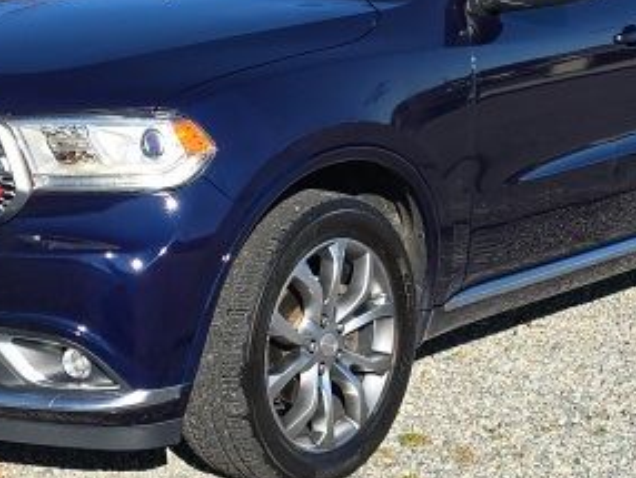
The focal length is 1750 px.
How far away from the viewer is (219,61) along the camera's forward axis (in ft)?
14.4

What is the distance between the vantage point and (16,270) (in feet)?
13.5

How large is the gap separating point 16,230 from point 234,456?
846 millimetres

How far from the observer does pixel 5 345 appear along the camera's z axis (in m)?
4.19

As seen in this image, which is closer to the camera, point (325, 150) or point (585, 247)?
point (325, 150)

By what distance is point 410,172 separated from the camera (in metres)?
4.79

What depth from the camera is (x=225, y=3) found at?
4.87m

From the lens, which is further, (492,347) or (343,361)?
(492,347)

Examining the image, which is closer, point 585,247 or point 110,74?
point 110,74

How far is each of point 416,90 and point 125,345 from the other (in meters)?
1.18

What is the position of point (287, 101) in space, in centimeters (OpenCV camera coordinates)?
(-8, -35, 442)

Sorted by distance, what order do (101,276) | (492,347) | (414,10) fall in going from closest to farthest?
(101,276) < (414,10) < (492,347)

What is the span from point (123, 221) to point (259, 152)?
0.40 meters

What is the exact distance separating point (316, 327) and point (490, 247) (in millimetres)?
800

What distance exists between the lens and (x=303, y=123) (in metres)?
4.42

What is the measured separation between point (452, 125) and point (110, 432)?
1.36 m

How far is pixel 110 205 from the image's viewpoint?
4120 millimetres

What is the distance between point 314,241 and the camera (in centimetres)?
449

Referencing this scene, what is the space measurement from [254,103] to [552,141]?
4.27 feet

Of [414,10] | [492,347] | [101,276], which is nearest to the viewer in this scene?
[101,276]

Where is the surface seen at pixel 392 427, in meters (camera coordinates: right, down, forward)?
(0.22, 0.55, 5.17)

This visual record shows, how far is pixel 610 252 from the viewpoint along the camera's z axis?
5.75 metres

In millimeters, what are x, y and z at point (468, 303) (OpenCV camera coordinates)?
(444, 190, 5202)
